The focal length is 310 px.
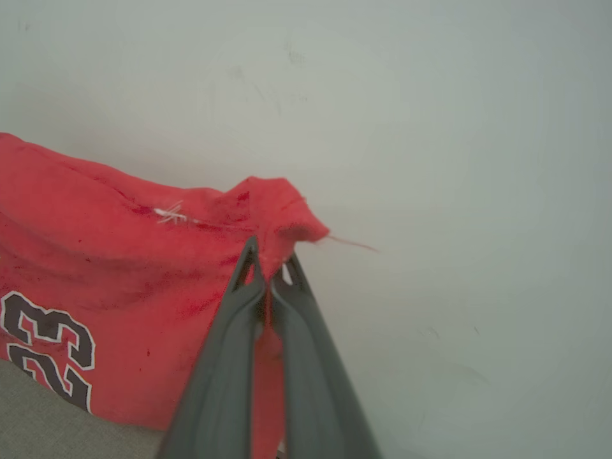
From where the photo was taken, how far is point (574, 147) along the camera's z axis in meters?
0.219

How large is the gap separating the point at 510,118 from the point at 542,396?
0.867 feet

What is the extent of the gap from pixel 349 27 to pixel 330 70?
1.19 inches

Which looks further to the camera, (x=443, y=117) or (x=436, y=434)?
(x=436, y=434)

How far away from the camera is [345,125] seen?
0.254 m

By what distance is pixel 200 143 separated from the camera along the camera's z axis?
29.7cm

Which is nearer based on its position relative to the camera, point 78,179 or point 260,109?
point 78,179

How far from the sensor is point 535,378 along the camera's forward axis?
0.308 metres

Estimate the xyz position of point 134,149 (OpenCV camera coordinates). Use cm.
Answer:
(-19.0, -8.9, 32.1)

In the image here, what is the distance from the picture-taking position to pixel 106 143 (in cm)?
32.8

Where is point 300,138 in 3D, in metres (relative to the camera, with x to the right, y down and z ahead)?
(-0.005, -0.079, 0.269)

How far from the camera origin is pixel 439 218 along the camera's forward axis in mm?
266

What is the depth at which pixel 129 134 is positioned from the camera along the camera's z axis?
0.315m

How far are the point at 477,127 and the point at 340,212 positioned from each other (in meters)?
0.120

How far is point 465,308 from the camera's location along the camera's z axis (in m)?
0.296

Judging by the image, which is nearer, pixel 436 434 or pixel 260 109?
pixel 260 109

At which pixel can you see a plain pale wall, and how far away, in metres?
[496,160], 0.236 metres

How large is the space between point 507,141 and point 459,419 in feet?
0.986
